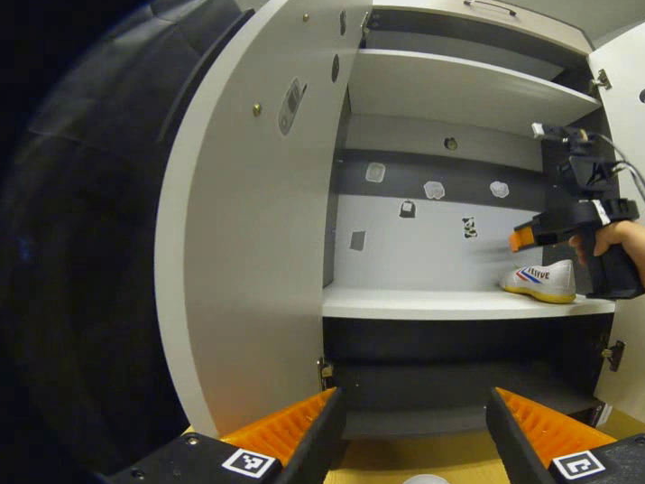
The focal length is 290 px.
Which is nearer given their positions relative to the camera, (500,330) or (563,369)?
(563,369)

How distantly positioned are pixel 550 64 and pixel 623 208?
0.497 metres

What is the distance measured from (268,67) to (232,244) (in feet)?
0.353

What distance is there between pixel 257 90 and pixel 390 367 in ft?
1.774

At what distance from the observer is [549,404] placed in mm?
260

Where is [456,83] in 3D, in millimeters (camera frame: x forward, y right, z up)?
(415, 213, 341)

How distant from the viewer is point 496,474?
0.241 m

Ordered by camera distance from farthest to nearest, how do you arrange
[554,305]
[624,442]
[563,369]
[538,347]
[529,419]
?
[538,347] > [563,369] > [554,305] > [529,419] > [624,442]

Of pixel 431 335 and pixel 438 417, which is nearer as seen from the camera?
pixel 438 417

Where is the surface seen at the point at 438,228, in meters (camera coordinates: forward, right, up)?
(0.563, 0.239, 0.036)

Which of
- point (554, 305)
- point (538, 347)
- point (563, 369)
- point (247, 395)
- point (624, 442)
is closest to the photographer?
point (624, 442)

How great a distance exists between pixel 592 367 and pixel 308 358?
1.483 feet

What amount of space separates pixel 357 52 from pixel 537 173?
50.9 cm

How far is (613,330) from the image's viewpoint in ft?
0.783

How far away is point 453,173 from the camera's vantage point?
563 mm

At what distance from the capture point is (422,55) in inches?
14.35

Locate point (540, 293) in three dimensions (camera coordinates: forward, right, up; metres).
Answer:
(0.309, 0.298, -0.080)

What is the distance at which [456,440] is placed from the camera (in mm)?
364

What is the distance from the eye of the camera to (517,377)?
37.2 cm

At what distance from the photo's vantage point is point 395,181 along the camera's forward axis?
584mm

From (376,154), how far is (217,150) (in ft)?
1.750

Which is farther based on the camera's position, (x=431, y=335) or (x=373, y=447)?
(x=431, y=335)

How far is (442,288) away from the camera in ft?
1.819
